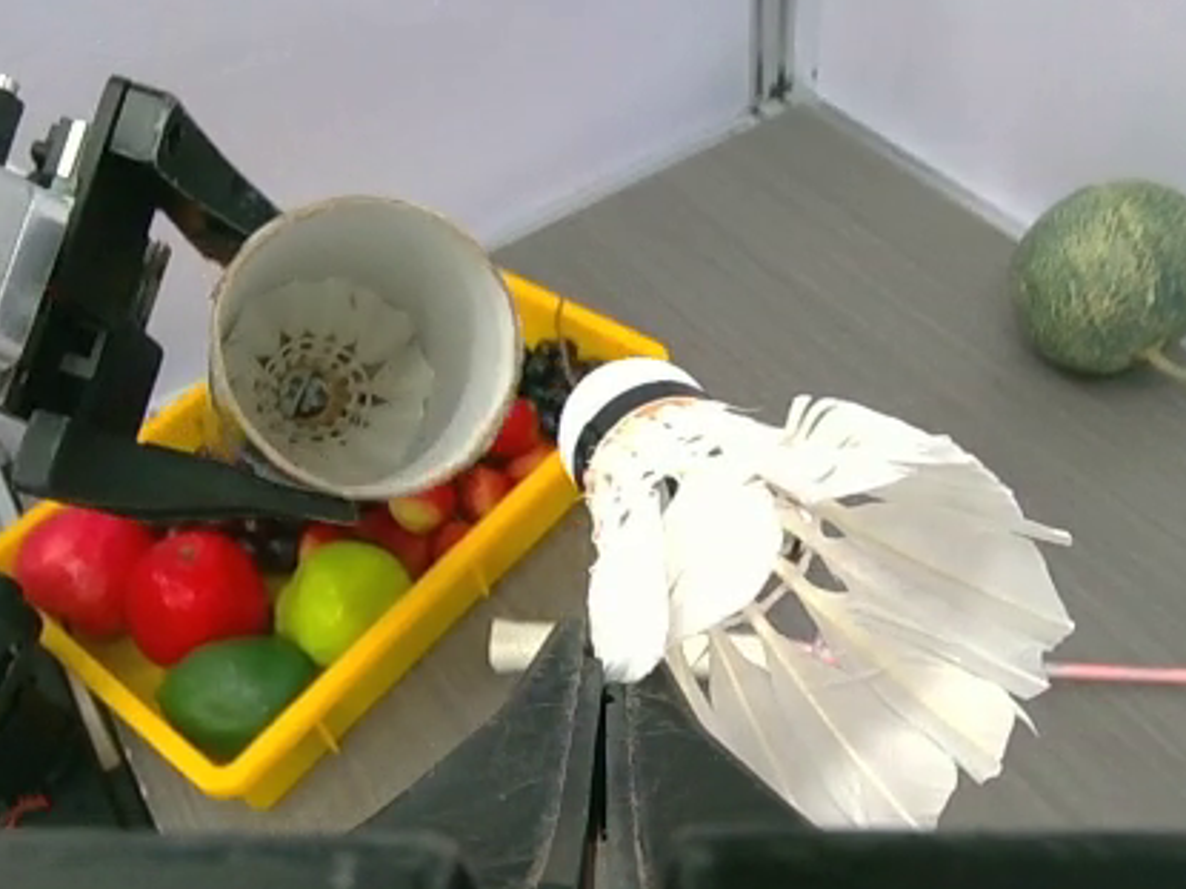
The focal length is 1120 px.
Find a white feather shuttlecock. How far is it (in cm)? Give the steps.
Pixel: (327, 364)
Edge pixels: (287, 284), (381, 473)
Size in pixels = sqrt((381 - 287)^2 + (473 - 284)^2) = 211 px
True size ≈ 4.7 cm
Depth = focal length * true size / size in pixels = 1120 * 4.7 / 211 = 24.9 cm
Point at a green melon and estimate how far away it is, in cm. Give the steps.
Pixel: (1115, 275)
Edge pixels: (1152, 365), (1165, 185)
Size in pixels = sqrt((1165 - 1152)^2 + (365 - 185)^2) = 180 px
True size ≈ 10.8 cm
Depth = focal length * true size / size in pixels = 1120 * 10.8 / 180 = 67.2 cm
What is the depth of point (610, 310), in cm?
82.1
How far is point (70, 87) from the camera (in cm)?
70.4
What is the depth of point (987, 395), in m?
0.734
